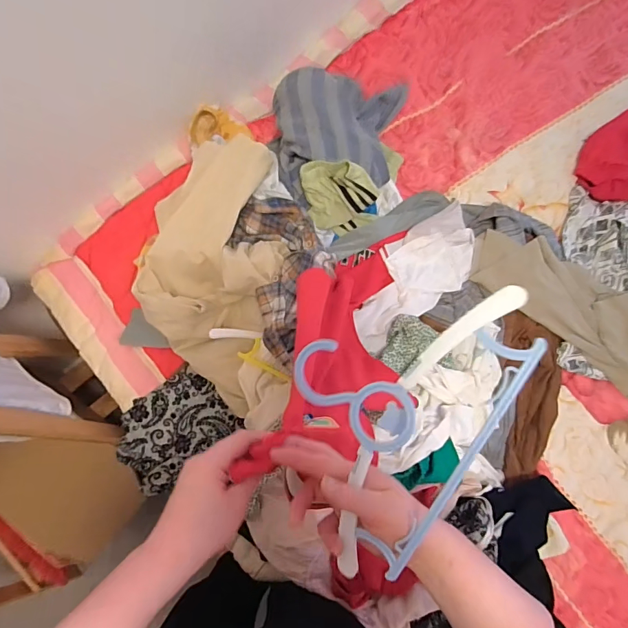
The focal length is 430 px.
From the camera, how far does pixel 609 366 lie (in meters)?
0.842

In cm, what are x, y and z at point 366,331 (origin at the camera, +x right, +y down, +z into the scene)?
(10.7, 3.7, 81.6)

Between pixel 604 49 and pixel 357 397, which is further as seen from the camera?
pixel 604 49

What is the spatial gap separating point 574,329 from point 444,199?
1.283 feet

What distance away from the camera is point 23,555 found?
3.626ft

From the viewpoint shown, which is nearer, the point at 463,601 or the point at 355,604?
the point at 463,601

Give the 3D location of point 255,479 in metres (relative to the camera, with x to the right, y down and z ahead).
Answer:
(-0.050, 0.150, 0.377)

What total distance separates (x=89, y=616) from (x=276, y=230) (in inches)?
24.79

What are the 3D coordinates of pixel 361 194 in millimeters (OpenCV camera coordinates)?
(95, -218, 821)

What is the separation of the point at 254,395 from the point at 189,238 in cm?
30.1

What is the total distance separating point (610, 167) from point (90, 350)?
3.719ft

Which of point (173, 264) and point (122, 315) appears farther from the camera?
point (122, 315)

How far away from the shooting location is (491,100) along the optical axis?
0.975m

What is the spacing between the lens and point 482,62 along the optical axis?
99.1cm

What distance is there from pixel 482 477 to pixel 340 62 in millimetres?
925

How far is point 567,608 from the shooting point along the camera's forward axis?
0.740 meters

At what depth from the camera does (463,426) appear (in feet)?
2.453

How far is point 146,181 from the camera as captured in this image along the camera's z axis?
0.947m

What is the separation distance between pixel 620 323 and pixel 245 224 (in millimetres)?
791

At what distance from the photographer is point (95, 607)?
1.006ft

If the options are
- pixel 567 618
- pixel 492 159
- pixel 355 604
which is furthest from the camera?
pixel 492 159

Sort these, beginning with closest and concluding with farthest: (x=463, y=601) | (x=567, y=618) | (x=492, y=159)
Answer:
(x=463, y=601)
(x=567, y=618)
(x=492, y=159)

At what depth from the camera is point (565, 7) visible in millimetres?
1011
